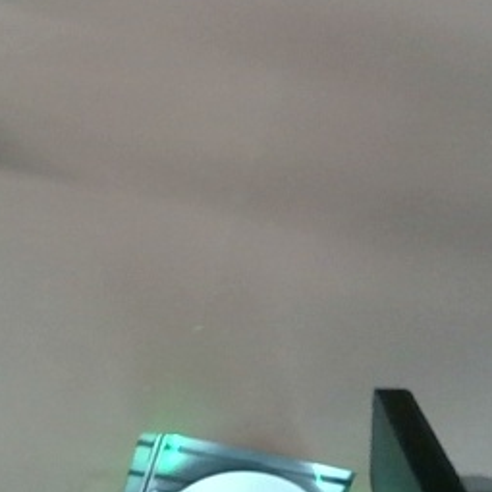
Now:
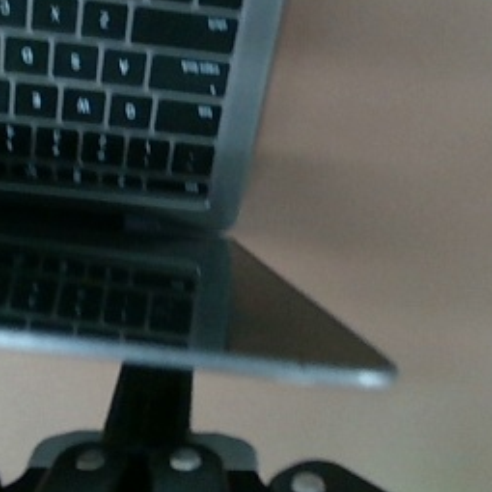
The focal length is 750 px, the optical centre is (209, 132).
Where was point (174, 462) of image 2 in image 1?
on the gripper
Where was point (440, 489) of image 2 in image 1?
[108, 303]
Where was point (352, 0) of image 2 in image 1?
out of view
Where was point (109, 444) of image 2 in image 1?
on the gripper
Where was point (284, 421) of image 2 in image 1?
out of view
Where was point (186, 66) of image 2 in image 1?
out of view
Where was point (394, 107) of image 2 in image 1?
out of view
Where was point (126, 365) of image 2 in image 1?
on the gripper
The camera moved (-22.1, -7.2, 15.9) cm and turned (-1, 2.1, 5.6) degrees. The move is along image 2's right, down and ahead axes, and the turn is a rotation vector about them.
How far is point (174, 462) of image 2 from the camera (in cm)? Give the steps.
In image 1: it moves with the camera, so can't triangulate
Depth ≈ 11.6 cm
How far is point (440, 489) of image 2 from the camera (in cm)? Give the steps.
In image 1: (108, 303)
Lens distortion: small
Without the rotation = (108, 303) rotated by (1, -2.1, -5.6) degrees = (97, 301)
Disparity in x = 97 − 440 = -343 px
Pixels from centre = 97 − 209 = -112 px
Depth = (focal length × move right − pixels from centre × move ahead) / disparity = (750 × (-22.1) − (-112) × 15.9) / (-343) = (-16575 − (-1780.8)) / (-343) = -14794.2 / (-343) = 43.1 cm
